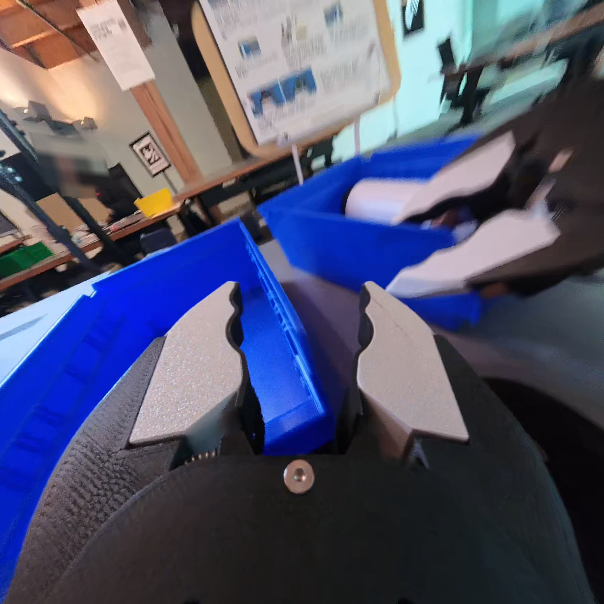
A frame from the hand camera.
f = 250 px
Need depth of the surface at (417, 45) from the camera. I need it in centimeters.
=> 401.7
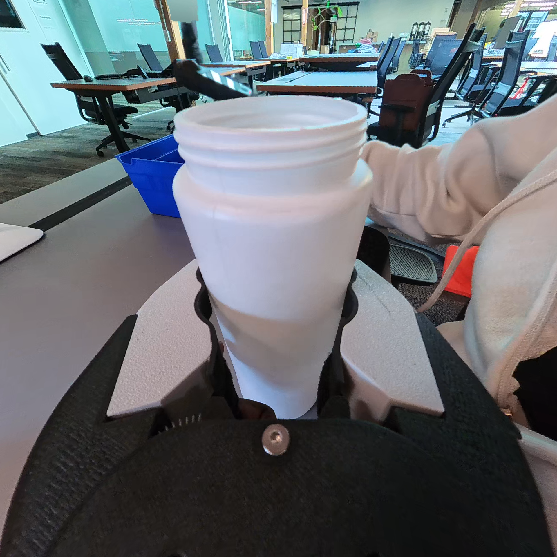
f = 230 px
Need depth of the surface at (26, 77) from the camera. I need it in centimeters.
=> 340.0
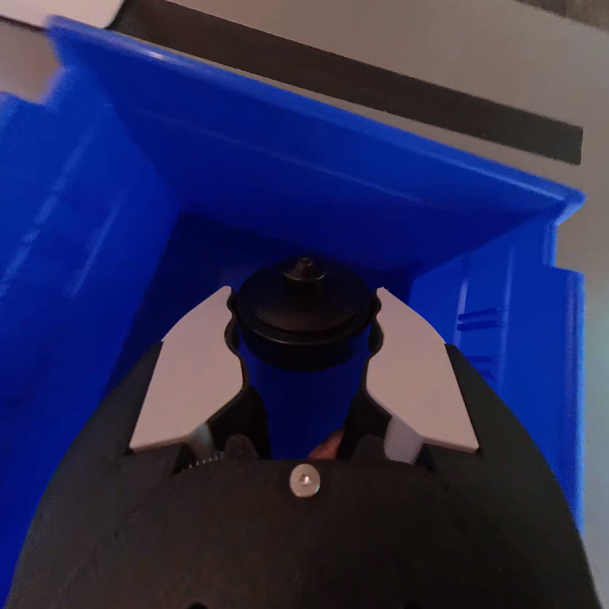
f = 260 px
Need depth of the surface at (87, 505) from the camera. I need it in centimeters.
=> 4.9
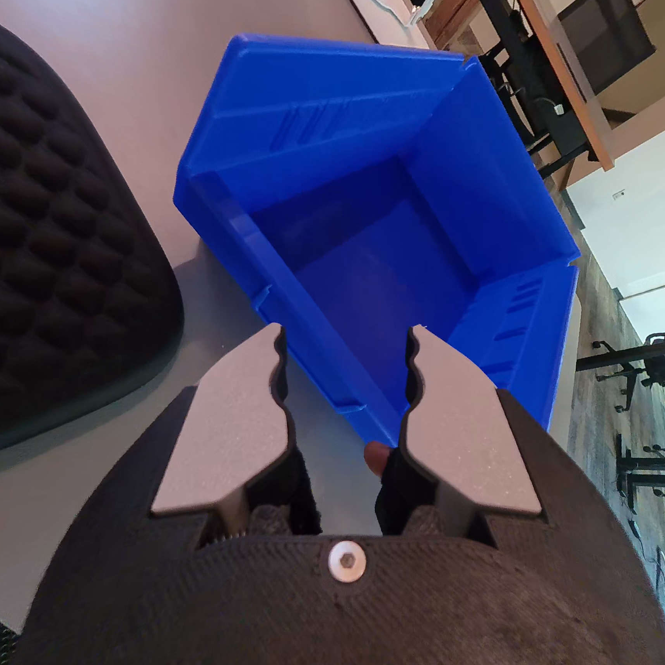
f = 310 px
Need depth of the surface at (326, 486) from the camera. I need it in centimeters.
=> 18.8
